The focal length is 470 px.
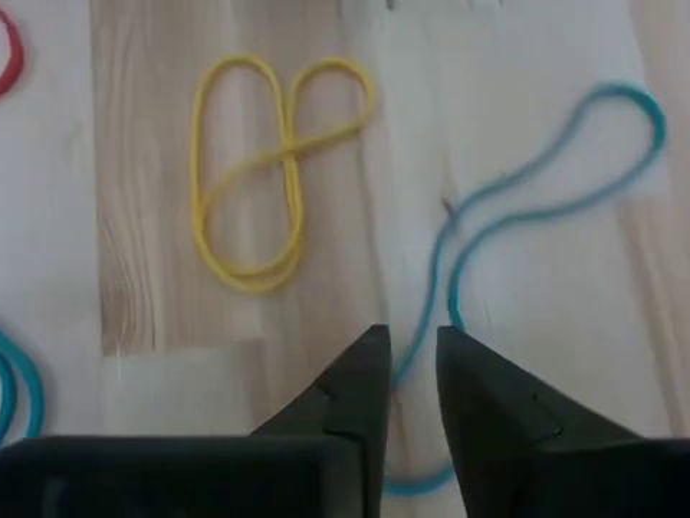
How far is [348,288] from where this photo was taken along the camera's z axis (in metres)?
0.136

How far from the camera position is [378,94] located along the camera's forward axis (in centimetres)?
14.6

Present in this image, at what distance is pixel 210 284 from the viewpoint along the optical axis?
5.33 inches

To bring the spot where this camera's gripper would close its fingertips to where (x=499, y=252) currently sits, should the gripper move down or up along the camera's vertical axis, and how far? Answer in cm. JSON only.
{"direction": "up", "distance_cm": 2.1}

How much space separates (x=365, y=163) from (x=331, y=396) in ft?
0.289

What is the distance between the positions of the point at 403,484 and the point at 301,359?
1.74 inches

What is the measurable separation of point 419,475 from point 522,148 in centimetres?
10.2

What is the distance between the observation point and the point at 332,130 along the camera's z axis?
14.4cm

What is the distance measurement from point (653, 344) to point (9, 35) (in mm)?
216

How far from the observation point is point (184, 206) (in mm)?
139

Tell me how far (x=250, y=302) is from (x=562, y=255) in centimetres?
9.4

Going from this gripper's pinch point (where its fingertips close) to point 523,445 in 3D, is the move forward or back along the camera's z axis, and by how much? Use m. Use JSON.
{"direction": "back", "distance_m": 0.048}

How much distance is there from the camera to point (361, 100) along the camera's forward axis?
146mm

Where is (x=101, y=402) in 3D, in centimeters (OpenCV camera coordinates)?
(-6.6, 3.9, 12.9)

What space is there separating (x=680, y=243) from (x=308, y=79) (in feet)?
0.417

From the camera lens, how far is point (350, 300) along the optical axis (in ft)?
0.444

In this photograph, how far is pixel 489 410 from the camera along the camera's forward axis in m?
0.072

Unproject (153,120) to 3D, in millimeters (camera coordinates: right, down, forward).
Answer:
(-57, -42, 143)

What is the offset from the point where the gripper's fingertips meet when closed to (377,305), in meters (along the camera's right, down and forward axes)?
(-0.007, -0.006, 0.027)

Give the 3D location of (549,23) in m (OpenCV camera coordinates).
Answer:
(0.068, -0.078, 0.152)

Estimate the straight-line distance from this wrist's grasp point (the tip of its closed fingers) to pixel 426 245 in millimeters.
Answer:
39

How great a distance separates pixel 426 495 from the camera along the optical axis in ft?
0.415
